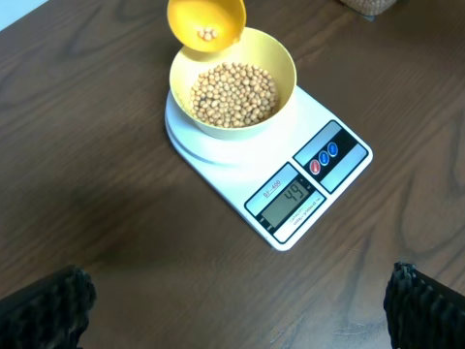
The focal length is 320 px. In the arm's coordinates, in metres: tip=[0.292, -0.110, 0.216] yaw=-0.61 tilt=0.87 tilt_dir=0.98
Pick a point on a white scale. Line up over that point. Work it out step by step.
White scale: pixel (281, 174)
Spot straight below the gripper: (245, 304)
Offset right in the picture ~ 0.036 m
Offset up in the picture ~ 0.124 m
Picture right, in the arm's axes = (cos(yaw), sin(yaw)) = (cos(-0.61), sin(-0.61)) = (0.820, -0.573)
Picture up, in the arm's axes = (-sin(yaw), cos(yaw)) = (0.573, 0.820)
Move = offset right * picture right + offset up * picture up = 0.036 * (0.820, -0.573) + 0.124 * (0.573, 0.820) = (0.101, 0.081) m
New position = tip + move = (0.292, -0.110) + (0.101, 0.081) = (0.393, -0.029) m
Length of the move = sqrt(0.101**2 + 0.081**2) = 0.129 m
Lined up already (within 0.02 m)? 0.129 >= 0.02, so no
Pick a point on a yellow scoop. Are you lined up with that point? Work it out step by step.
Yellow scoop: pixel (195, 15)
Spot straight below the gripper: (245, 304)
Offset right in the picture ~ -0.044 m
Offset up in the picture ~ 0.227 m
Picture right, in the arm's axes = (cos(yaw), sin(yaw)) = (cos(-0.61), sin(-0.61)) = (0.820, -0.573)
Picture up, in the arm's axes = (-sin(yaw), cos(yaw)) = (0.573, 0.820)
Move = offset right * picture right + offset up * picture up = -0.044 * (0.820, -0.573) + 0.227 * (0.573, 0.820) = (0.094, 0.211) m
New position = tip + move = (0.292, -0.110) + (0.094, 0.211) = (0.386, 0.101) m
Length of the move = sqrt(0.094**2 + 0.211**2) = 0.231 m
Lined up (within 0.02 m)? 0.231 >= 0.02, so no
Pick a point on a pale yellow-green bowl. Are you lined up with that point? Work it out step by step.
Pale yellow-green bowl: pixel (257, 49)
Spot straight below the gripper: (245, 304)
Offset right in the picture ~ 0.012 m
Offset up in the picture ~ 0.241 m
Picture right, in the arm's axes = (cos(yaw), sin(yaw)) = (cos(-0.61), sin(-0.61)) = (0.820, -0.573)
Picture up, in the arm's axes = (-sin(yaw), cos(yaw)) = (0.573, 0.820)
Move = offset right * picture right + offset up * picture up = 0.012 * (0.820, -0.573) + 0.241 * (0.573, 0.820) = (0.148, 0.191) m
New position = tip + move = (0.292, -0.110) + (0.148, 0.191) = (0.440, 0.081) m
Length of the move = sqrt(0.148**2 + 0.191**2) = 0.242 m
Lined up (within 0.02 m)? 0.242 >= 0.02, so no
